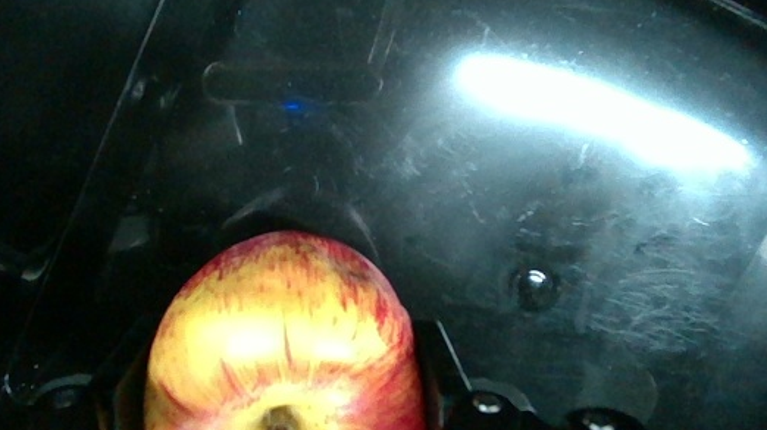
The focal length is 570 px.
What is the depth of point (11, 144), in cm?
13.3
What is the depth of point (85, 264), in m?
0.183
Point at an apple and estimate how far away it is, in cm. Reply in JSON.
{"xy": [282, 395], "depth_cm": 11.7}
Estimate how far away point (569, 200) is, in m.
0.187
